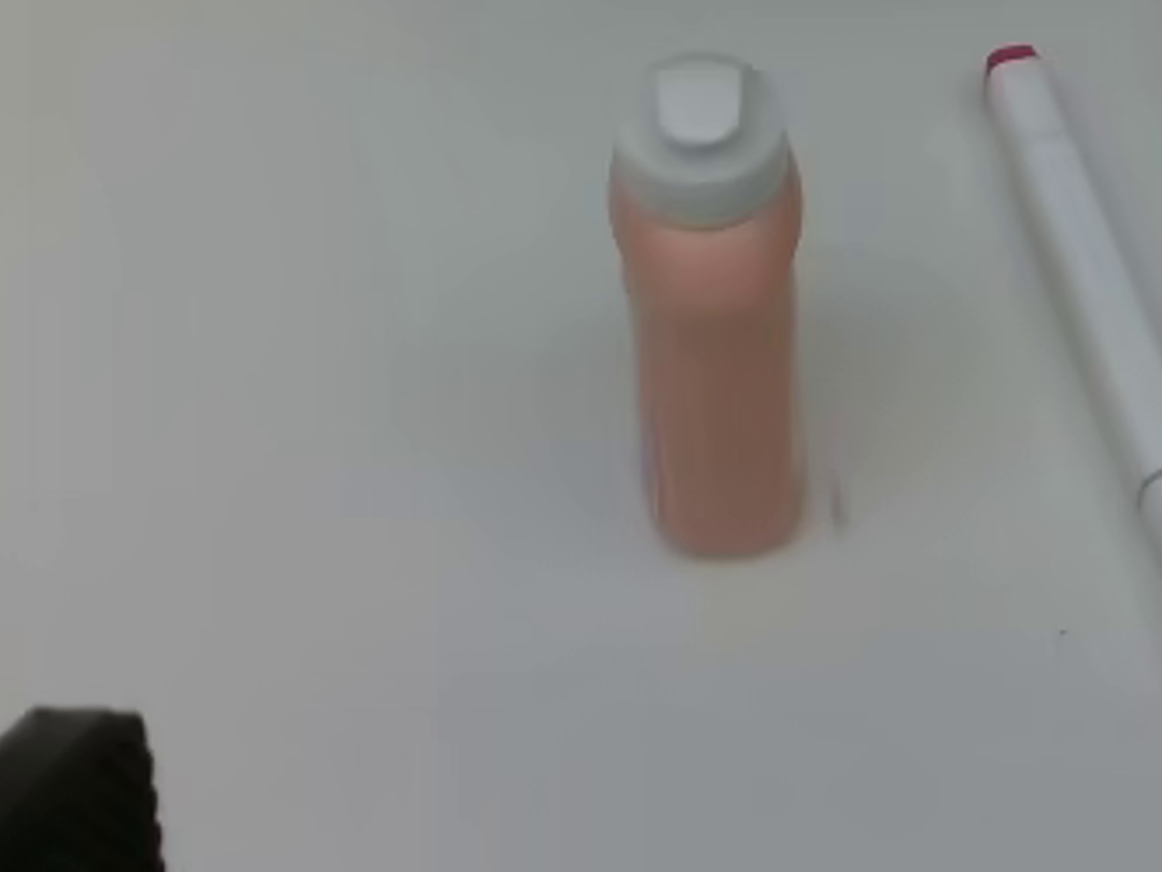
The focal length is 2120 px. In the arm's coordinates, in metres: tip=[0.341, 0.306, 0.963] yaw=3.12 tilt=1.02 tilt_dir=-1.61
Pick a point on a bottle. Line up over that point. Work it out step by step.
Bottle: at (715, 344)
Spot straight below the gripper: below the picture
Offset right in the picture ~ -0.006 m
Offset up in the picture ~ 0.155 m
Picture right, in the arm's axes = (cos(yaw), sin(yaw)) = (cos(3.12), sin(3.12)) = (-1.000, 0.022)
Picture up, in the arm's axes = (-sin(yaw), cos(yaw)) = (-0.022, -1.000)
Move = offset right * picture right + offset up * picture up = -0.006 * (-1.000, 0.022) + 0.155 * (-0.022, -1.000) = (0.003, -0.155) m
New position = tip + move = (0.341, 0.306) + (0.003, -0.155) = (0.344, 0.151) m
Distance to move = sqrt(0.003**2 + (-0.155)**2) = 0.155 m
Lined up already (within 0.02 m)? 0.155 >= 0.02, so no
